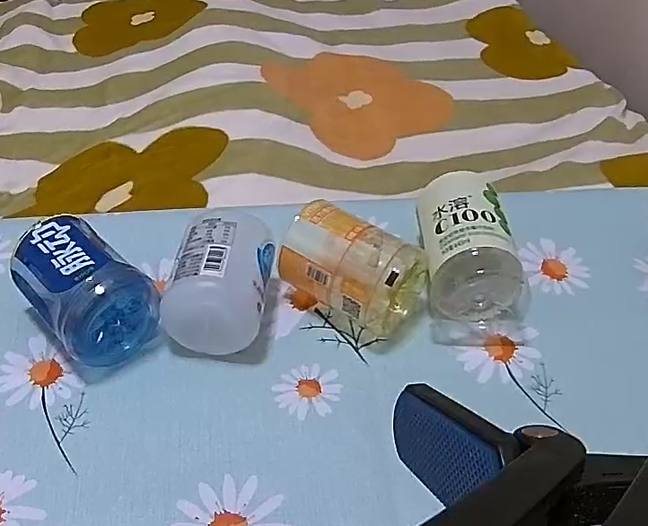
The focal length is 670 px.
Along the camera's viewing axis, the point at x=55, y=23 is 1178mm out.
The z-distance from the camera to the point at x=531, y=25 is 1170mm.
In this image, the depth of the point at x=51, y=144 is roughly 901mm.
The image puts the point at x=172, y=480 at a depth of 339mm.
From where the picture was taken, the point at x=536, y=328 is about 438mm away.
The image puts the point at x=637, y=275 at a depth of 484mm.
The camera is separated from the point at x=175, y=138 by 858mm.
